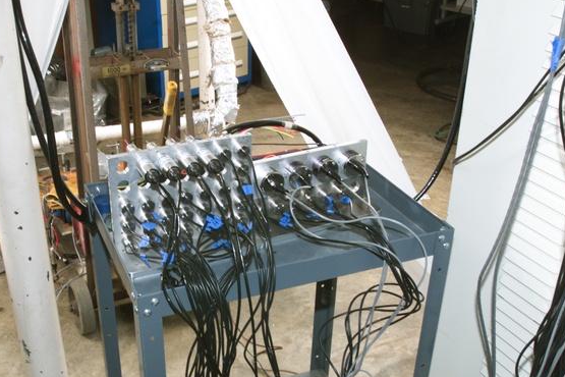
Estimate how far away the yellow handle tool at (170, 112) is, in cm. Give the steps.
Opposite edges: (171, 80), (164, 144)
Actual size across the line of sight ≈ 22.4 cm
Size in pixels = √((171 − 164)² + (144 − 80)²) = 64 px
Focal length ≈ 710 px
Distance from the camera = focal length × actual size ÷ size in pixels = 710 × 22.4 ÷ 64 = 248.5 cm
